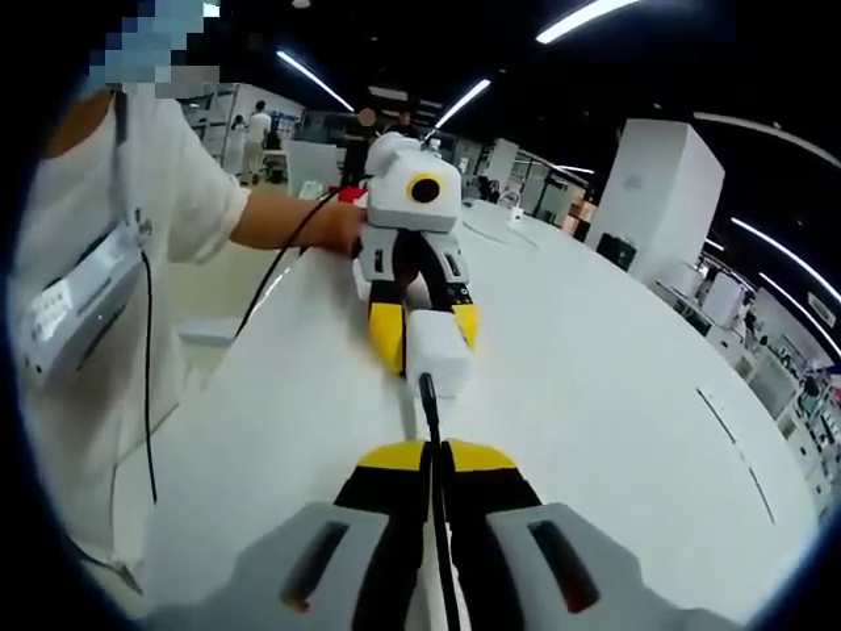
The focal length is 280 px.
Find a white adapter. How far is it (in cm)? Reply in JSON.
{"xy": [436, 345], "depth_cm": 16.0}
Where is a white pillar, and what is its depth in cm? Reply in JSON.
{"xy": [659, 204], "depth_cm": 192.6}
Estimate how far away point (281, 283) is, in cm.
23.0
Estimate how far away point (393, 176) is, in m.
0.211
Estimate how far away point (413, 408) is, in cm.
15.8
